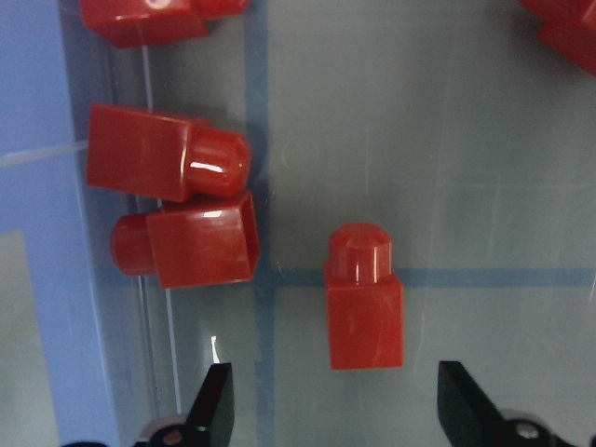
(1) Who's farther from the camera here, the spot at 476,222 or the spot at 208,215?
Solution: spot at 476,222
(2) Depth ordering question: the spot at 72,328 in front of the spot at 334,213 relative to the camera?
Solution: yes
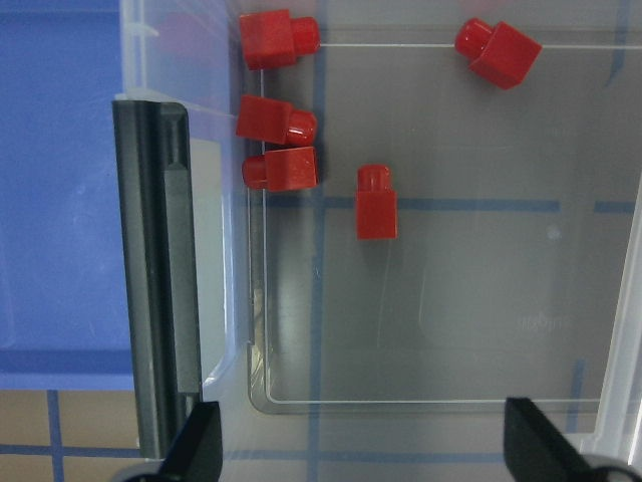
(3) Depth ordering question: the spot at 12,460 in front of the spot at 254,144 relative to the camera?
Solution: no
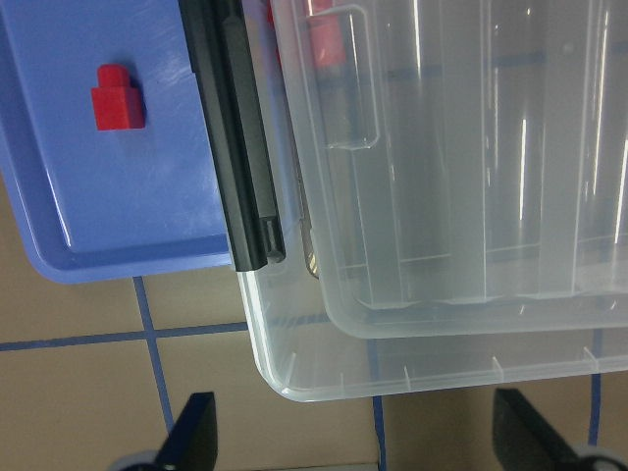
(4) Depth ordering question: the spot at 177,349 in front of the spot at 223,67 relative to the camera?
Solution: no
